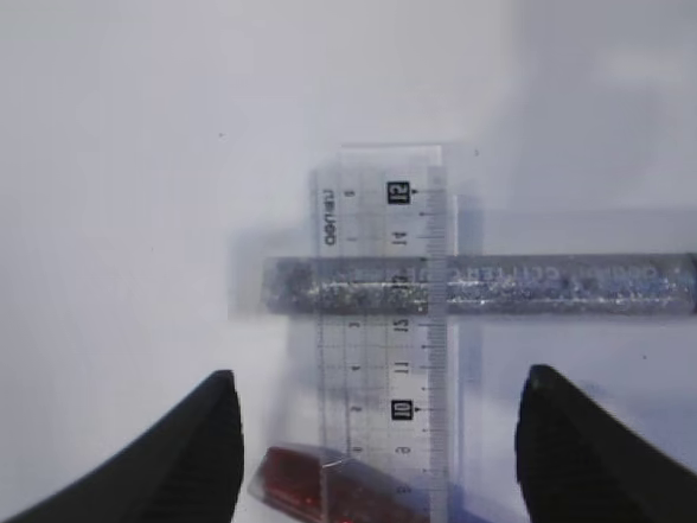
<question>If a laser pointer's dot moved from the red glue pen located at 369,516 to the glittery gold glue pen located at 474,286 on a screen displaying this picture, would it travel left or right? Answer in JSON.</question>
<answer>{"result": "right"}</answer>
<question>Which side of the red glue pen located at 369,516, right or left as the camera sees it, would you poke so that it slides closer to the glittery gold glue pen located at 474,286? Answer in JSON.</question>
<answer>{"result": "left"}</answer>
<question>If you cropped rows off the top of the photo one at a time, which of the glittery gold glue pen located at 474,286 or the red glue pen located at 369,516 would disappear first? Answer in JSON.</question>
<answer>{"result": "the glittery gold glue pen"}</answer>
